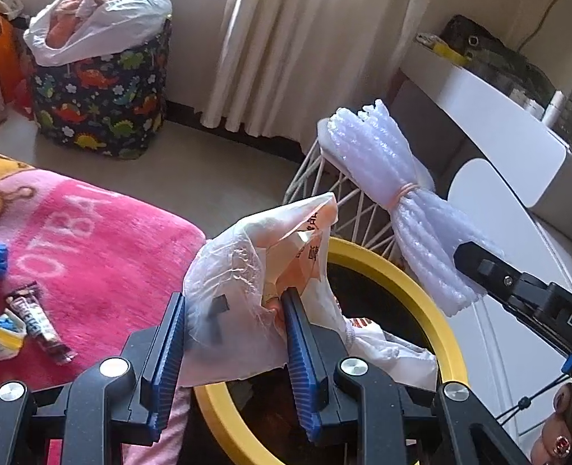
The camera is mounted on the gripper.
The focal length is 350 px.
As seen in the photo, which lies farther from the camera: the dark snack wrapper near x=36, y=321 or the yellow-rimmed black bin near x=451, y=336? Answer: the yellow-rimmed black bin
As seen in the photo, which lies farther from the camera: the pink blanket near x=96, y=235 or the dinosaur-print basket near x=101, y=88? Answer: the dinosaur-print basket
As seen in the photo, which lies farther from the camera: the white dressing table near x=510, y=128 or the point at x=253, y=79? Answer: the point at x=253, y=79
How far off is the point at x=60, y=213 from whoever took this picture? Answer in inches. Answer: 11.1 inches
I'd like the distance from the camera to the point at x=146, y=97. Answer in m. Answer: 1.045 meters
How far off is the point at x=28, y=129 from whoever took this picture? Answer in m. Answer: 1.055 meters
